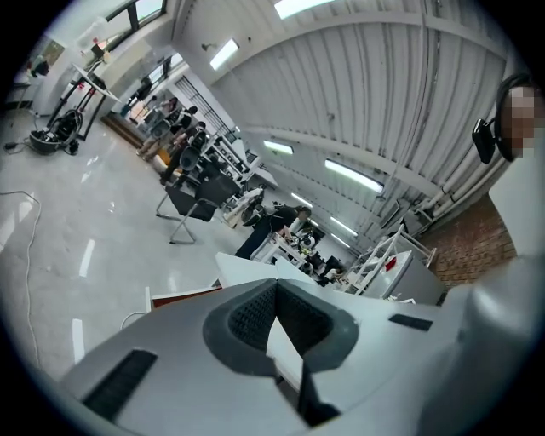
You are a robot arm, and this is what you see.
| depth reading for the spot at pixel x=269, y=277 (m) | 0.57 |
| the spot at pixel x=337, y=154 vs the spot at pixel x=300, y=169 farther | spot at pixel x=300, y=169 |
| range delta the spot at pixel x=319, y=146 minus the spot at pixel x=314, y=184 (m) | -2.00 |
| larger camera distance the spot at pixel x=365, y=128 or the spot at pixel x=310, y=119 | spot at pixel x=310, y=119 |
